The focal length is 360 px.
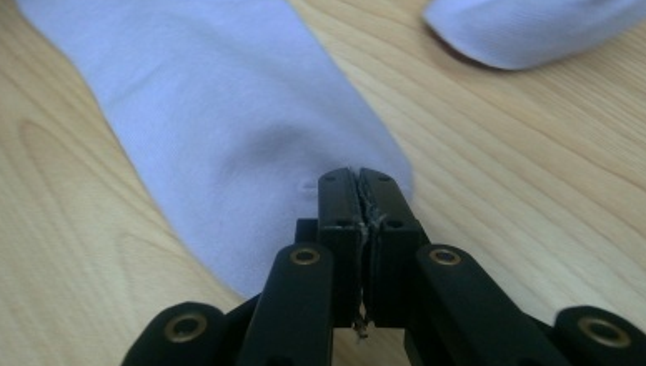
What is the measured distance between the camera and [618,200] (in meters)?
0.116

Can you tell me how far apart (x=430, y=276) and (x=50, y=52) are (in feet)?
0.518

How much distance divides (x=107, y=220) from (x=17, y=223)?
0.096ft

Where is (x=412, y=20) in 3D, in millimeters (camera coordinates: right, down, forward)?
(34, -63, 140)

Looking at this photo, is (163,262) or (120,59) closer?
(163,262)

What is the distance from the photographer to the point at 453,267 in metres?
0.066

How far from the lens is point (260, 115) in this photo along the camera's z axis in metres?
0.103

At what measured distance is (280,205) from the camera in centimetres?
9.6

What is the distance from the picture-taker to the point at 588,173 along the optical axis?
4.68 inches

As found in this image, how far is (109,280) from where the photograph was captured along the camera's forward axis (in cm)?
10.8

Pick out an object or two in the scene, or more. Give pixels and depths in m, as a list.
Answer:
- flat sock [215, 110]: 0.117 m

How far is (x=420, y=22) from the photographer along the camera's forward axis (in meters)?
0.140

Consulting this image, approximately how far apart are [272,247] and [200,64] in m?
0.075

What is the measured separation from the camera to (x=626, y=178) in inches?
4.66

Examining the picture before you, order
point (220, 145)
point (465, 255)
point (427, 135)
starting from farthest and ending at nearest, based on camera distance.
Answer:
point (427, 135) → point (220, 145) → point (465, 255)

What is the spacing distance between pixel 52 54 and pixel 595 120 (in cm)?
20.0

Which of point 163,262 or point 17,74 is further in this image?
point 17,74

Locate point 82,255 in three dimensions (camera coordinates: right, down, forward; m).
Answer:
(-0.075, 0.022, 0.110)
